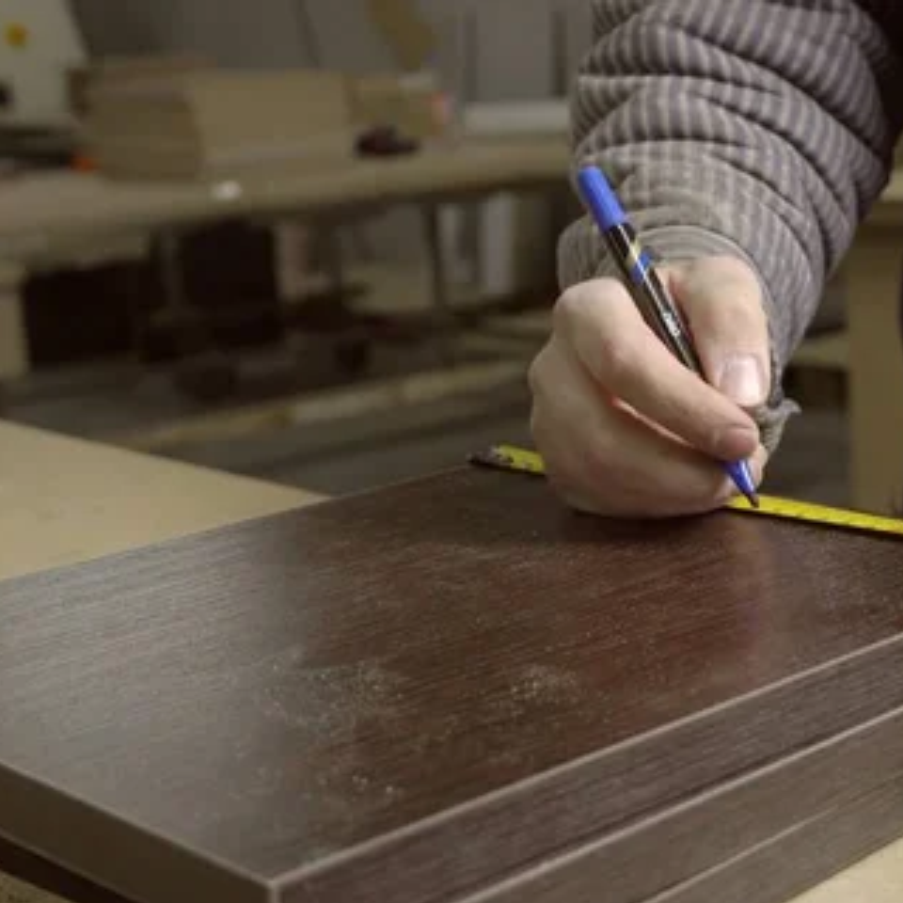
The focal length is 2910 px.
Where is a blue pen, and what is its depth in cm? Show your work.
Pixel: (647, 289)
Endpoints: (585, 170), (757, 503)
Span in the image = sqrt((757 - 585)**2 + (503 - 170)**2) = 375 px
True span ~ 14.5 cm
Depth = focal length * true span / span in the image = 2910 * 14.5 / 375 = 112.5 cm
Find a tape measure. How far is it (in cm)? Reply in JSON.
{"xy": [777, 509], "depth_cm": 109.1}
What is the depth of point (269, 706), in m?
0.90
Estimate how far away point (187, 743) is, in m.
0.87
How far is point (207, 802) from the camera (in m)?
0.83
